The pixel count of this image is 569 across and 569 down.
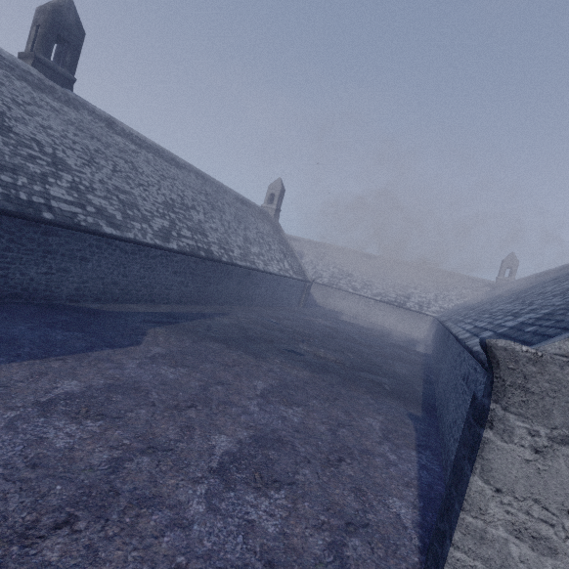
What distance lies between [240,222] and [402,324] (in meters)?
23.8

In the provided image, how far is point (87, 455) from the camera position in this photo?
4.73m

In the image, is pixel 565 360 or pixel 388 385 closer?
pixel 565 360

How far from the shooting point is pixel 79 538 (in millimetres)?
3530

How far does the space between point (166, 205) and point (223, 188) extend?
10.6 m

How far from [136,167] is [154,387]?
46.0ft

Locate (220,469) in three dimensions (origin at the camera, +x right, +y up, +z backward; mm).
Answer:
(-1046, -3016, -5224)

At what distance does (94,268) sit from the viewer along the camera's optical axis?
12.3 meters

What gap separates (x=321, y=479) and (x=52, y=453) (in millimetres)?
4273

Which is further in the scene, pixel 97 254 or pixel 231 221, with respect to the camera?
pixel 231 221

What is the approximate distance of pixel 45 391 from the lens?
5.98 metres

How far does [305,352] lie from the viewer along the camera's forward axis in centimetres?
1452

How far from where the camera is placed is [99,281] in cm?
1265

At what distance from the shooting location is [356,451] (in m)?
7.03

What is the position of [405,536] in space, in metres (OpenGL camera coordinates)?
(1.85, -3.85, -4.93)

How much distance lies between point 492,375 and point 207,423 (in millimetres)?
5150

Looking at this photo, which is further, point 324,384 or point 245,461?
point 324,384

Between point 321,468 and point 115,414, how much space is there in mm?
3972

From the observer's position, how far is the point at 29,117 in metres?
12.2

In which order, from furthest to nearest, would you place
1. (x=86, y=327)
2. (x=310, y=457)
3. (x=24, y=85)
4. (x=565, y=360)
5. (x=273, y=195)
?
(x=273, y=195) → (x=24, y=85) → (x=86, y=327) → (x=310, y=457) → (x=565, y=360)

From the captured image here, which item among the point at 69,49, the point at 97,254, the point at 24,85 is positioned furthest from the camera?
the point at 69,49

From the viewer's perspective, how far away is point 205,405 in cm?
717

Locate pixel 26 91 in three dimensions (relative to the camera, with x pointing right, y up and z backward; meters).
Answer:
(-10.93, 8.21, -13.02)
